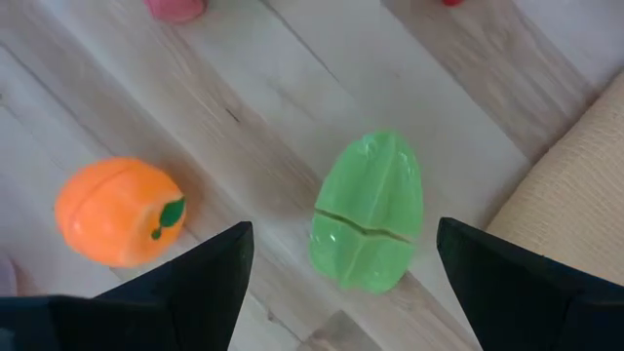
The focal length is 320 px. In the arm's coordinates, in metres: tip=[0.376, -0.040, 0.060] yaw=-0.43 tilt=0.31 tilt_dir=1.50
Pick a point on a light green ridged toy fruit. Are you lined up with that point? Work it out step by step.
Light green ridged toy fruit: at (367, 222)
Spot straight below the gripper: (346, 217)
Gap right in the image: about 0.009 m
Gap up in the image: about -0.001 m
Image right, in the arm's axes = (cos(yaw), sin(yaw)) = (cos(-0.43), sin(-0.43)) = (0.909, -0.417)
Image up, in the arm's axes = (-sin(yaw), cos(yaw)) = (0.417, 0.909)
Move = gap right * image right + gap up * image up = 0.009 * (0.909, -0.417) + (-0.001) * (0.417, 0.909) = (0.008, -0.005) m
New position = tip + move = (0.376, -0.040) + (0.008, -0.005) = (0.384, -0.045) m
Distance to move = sqrt(0.008^2 + (-0.005)^2) = 0.009 m
Lined up (within 0.02 m)? 0.009 < 0.02, so yes
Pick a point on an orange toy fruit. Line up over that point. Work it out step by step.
Orange toy fruit: at (120, 210)
Spot straight below the gripper: (346, 217)
Gap right in the image: about -0.100 m
Gap up in the image: about 0.004 m
Image right, in the arm's axes = (cos(yaw), sin(yaw)) = (cos(-0.43), sin(-0.43)) = (0.909, -0.417)
Image up, in the arm's axes = (-sin(yaw), cos(yaw)) = (0.417, 0.909)
Move = gap right * image right + gap up * image up = -0.100 * (0.909, -0.417) + 0.004 * (0.417, 0.909) = (-0.089, 0.045) m
New position = tip + move = (0.376, -0.040) + (-0.089, 0.045) = (0.287, 0.005) m
Distance to move = sqrt((-0.089)^2 + 0.045^2) = 0.100 m
Lined up before the move (within 0.02 m)? 0.100 >= 0.02, so no
